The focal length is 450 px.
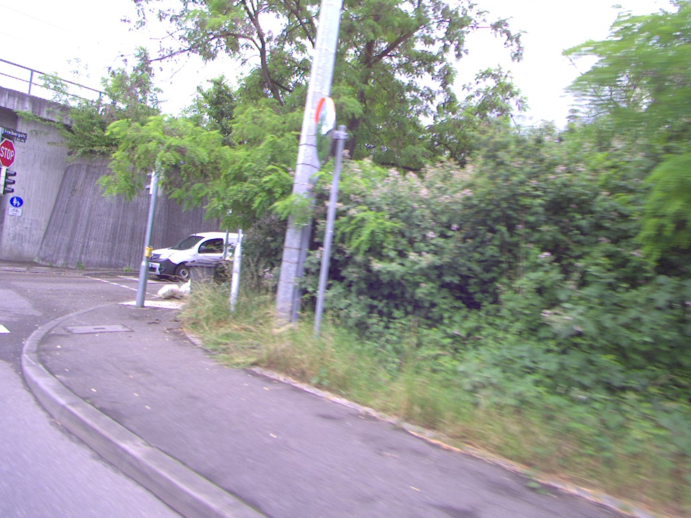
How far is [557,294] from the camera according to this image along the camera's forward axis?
4999 mm

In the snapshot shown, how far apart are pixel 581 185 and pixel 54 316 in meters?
8.50

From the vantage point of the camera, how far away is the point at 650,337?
13.6 feet

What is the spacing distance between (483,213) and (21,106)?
61.9ft

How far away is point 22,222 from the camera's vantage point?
733 inches

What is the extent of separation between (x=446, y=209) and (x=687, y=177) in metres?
2.97

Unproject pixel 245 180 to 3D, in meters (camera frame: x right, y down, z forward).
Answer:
(-1.79, -1.38, 8.40)

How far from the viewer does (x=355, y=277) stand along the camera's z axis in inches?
258

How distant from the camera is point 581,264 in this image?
4.86m

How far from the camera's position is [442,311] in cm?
570

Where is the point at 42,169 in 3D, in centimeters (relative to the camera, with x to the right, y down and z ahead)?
(-1190, -339, 1894)

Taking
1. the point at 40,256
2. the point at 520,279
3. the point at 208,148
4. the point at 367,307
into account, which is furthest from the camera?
the point at 40,256

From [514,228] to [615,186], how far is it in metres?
1.32

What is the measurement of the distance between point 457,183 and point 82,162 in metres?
16.6

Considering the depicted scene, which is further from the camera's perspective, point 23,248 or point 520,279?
point 23,248

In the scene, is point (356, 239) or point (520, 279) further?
point (356, 239)

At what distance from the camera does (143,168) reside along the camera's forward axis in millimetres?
8471

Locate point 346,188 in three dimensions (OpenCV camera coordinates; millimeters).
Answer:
(29, -1021, 6843)

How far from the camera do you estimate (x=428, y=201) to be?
6.27 meters

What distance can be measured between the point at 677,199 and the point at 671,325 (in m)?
1.26

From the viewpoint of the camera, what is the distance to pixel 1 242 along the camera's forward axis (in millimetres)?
18726

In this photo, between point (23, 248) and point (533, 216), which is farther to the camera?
point (23, 248)

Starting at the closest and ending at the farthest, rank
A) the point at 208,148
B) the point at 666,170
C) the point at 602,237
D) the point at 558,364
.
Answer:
the point at 666,170, the point at 558,364, the point at 602,237, the point at 208,148
